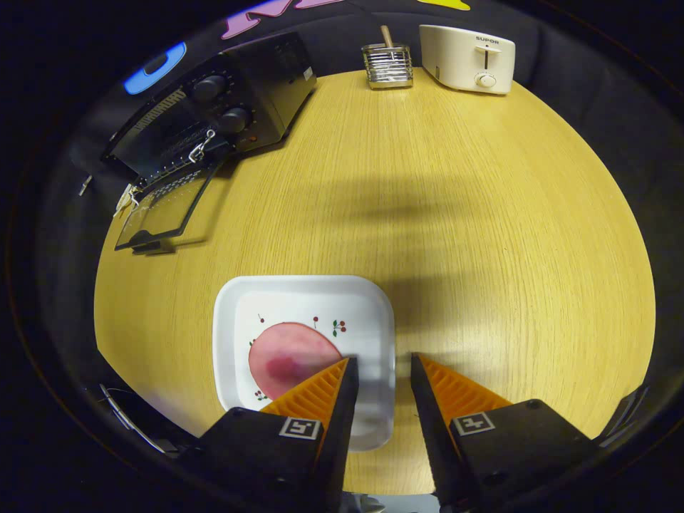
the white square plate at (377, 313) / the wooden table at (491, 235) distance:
121 millimeters
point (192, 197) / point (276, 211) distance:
171 millimeters
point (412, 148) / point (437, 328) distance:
205 millimeters
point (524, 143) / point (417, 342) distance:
293 millimeters
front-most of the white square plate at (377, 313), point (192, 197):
the white square plate at (377, 313)
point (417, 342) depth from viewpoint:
153 millimeters
